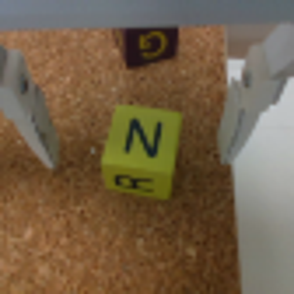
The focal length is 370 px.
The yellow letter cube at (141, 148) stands 1.4 inches high.
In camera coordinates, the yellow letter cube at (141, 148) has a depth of 6.9 inches.
